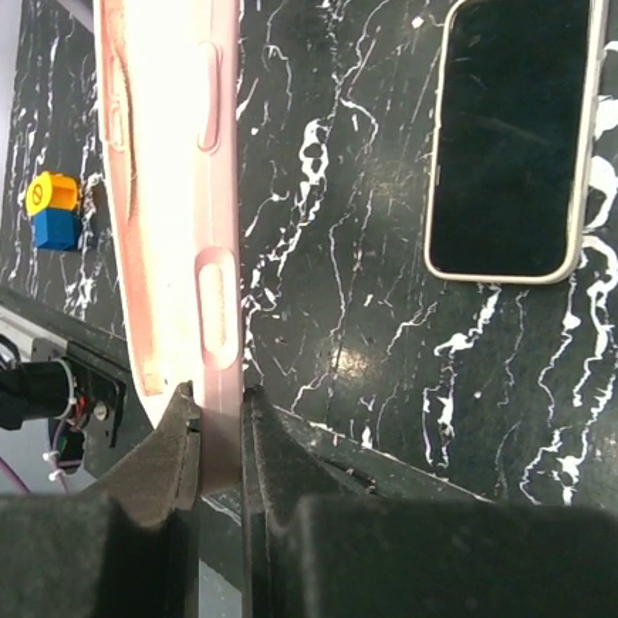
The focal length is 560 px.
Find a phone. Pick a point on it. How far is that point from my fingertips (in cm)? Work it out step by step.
Where the fingertips would meet: at (225, 396), depth ~ 14.9 cm
Phone: at (522, 47), depth ~ 27.3 cm
Ahead = object depth - fingertip depth = 27.3 - 14.9 = 12.4 cm
Right of the fingertips ~ 14.6 cm
Down from the fingertips ~ -15.6 cm
Total distance = sqrt(ahead**2 + right**2 + down**2) = sqrt(12.4**2 + 14.6**2 + (-15.6)**2) = 24.7 cm
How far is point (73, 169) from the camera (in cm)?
62.5
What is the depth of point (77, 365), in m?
0.603
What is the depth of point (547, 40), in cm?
26.5
